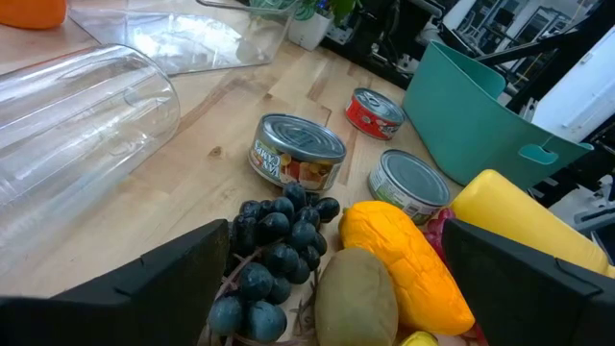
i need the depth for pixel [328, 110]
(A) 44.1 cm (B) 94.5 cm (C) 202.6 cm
(A)

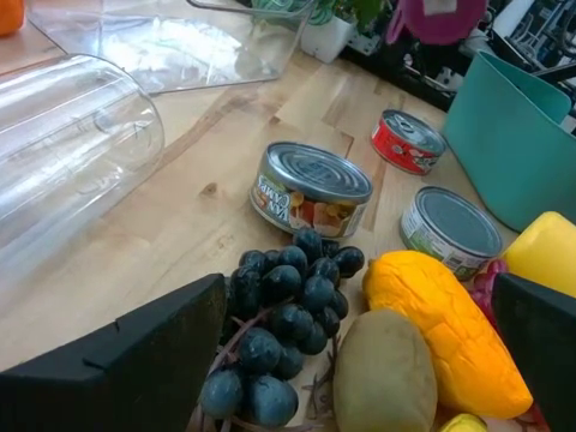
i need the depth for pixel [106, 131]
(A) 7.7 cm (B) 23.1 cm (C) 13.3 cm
(B)

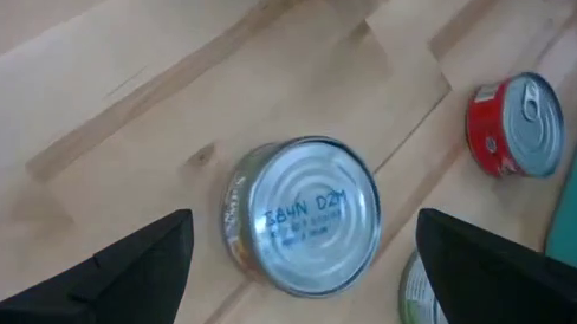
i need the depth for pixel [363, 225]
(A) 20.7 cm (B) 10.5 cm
(A)

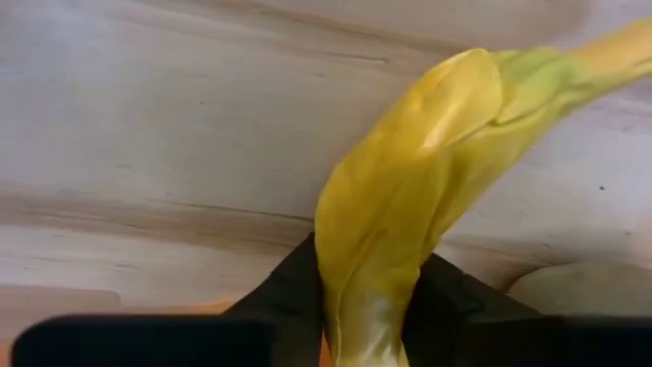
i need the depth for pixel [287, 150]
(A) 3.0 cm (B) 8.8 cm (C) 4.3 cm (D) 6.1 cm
(B)

